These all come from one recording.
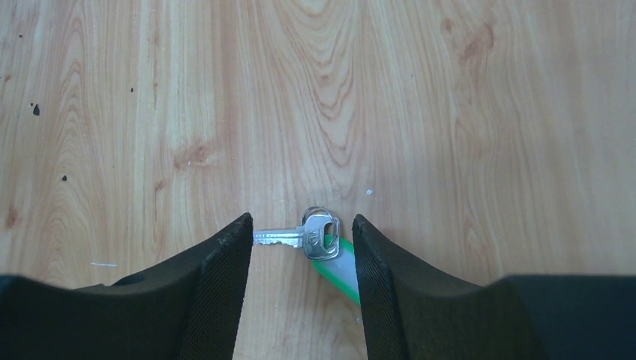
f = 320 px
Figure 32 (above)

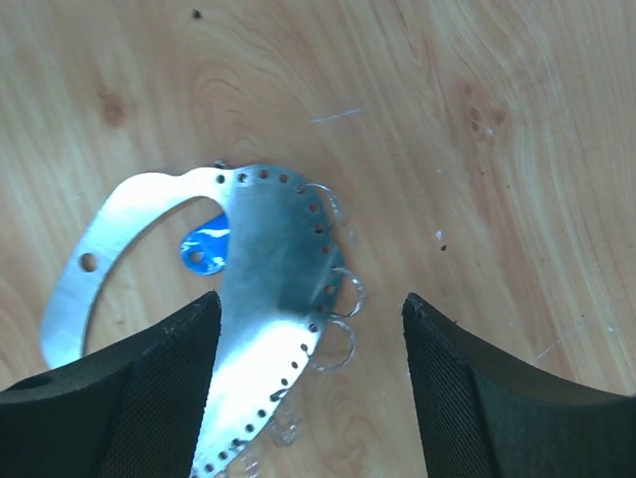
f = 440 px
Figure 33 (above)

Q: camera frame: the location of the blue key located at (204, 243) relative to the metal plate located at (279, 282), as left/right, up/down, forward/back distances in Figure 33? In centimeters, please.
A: left by 3.5 cm, up by 1.8 cm, forward by 0.1 cm
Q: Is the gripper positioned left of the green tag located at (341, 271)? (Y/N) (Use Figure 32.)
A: Y
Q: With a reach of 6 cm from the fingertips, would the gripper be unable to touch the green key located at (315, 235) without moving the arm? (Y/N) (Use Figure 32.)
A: N
